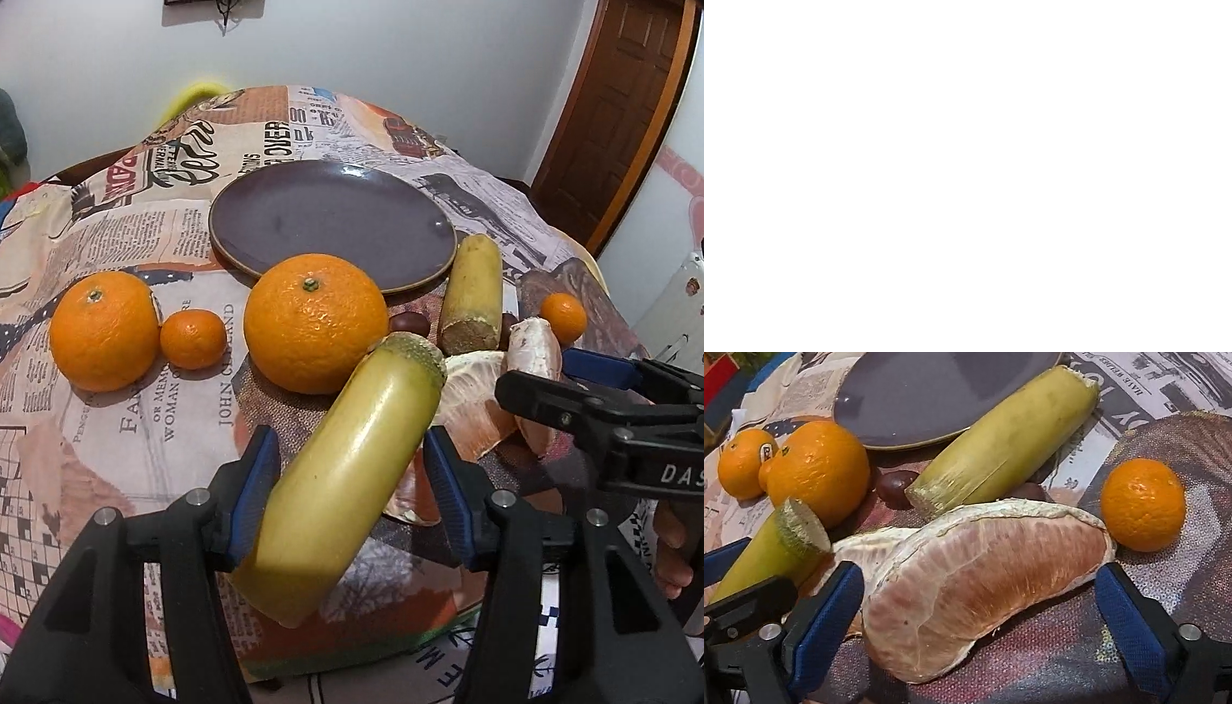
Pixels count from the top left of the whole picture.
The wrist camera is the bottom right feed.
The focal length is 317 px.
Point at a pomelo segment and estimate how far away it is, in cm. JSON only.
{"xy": [982, 594], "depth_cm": 10.0}
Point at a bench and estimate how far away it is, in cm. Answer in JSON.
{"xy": [1216, 504], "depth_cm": 11.7}
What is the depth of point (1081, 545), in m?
0.107
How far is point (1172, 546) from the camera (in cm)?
11.2
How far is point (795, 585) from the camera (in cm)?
12.5
